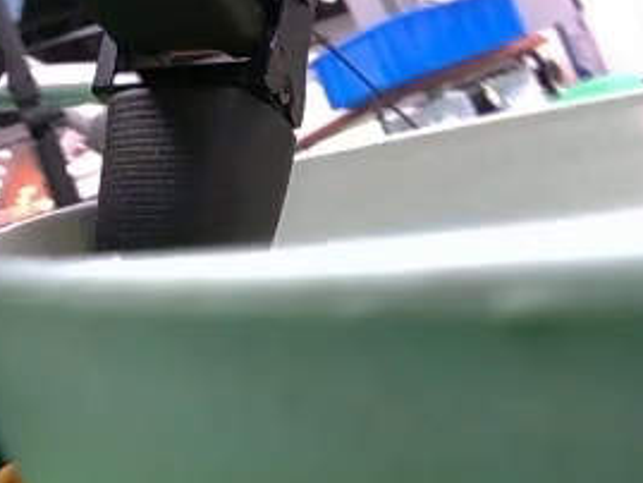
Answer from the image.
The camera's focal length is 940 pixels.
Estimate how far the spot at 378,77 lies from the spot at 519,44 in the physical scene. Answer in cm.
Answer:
18.4 cm
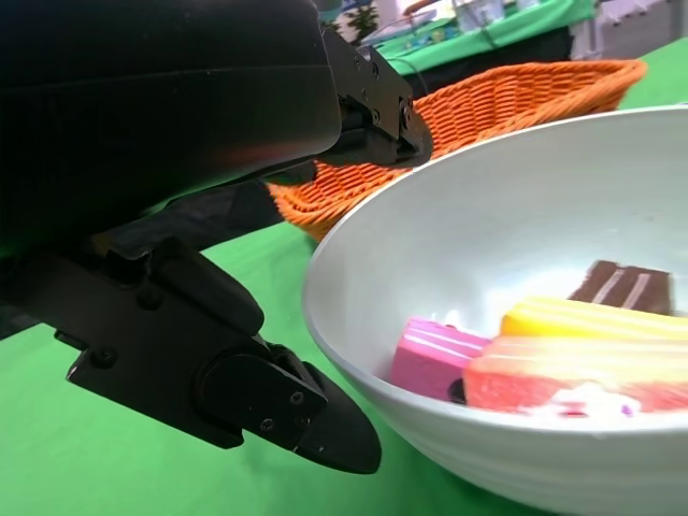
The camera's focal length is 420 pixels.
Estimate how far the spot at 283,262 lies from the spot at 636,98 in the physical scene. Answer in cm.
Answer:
43.6 cm
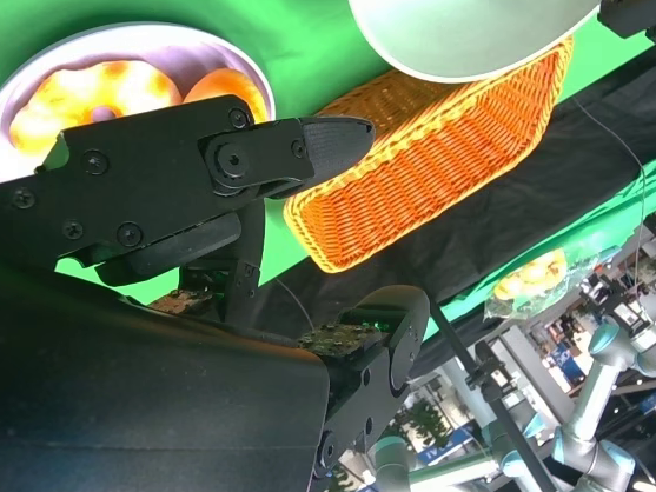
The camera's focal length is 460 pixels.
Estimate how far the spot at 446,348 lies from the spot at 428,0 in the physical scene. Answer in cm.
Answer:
109.7 cm
